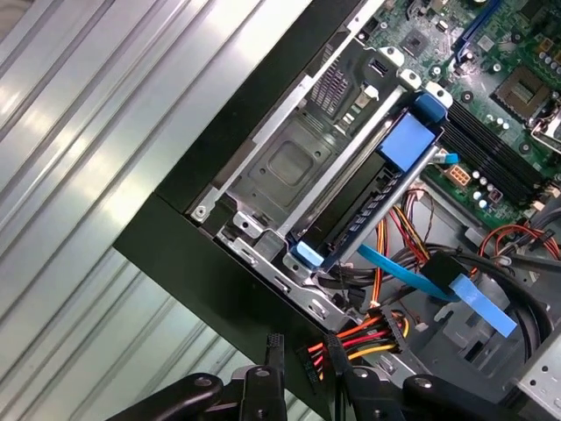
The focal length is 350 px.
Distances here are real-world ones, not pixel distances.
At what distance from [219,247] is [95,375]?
0.280m

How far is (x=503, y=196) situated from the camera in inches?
13.20

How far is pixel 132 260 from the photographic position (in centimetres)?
17.6

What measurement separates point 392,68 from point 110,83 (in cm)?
28.5

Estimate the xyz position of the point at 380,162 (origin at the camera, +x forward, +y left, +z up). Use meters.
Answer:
(0.196, -0.057, 0.030)

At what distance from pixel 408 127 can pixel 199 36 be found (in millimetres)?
256

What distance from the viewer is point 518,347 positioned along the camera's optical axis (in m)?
0.240

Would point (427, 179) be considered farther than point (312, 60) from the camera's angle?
Yes

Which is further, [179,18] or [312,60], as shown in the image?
[179,18]

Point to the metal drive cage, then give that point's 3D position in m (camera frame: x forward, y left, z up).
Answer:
(290, 167), at (0.347, -0.010, 0.047)

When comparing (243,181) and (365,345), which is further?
(243,181)

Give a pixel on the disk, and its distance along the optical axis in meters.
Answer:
(351, 218), 0.196 meters

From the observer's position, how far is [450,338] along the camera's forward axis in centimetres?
29.4

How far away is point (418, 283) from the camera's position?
22.2cm

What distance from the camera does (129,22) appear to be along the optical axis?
0.346m

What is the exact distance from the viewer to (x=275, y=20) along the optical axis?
0.350 m

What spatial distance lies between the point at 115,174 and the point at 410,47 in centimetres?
31.7

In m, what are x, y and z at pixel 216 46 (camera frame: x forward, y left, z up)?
(0.349, 0.065, 0.170)

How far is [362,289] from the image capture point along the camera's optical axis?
284 mm
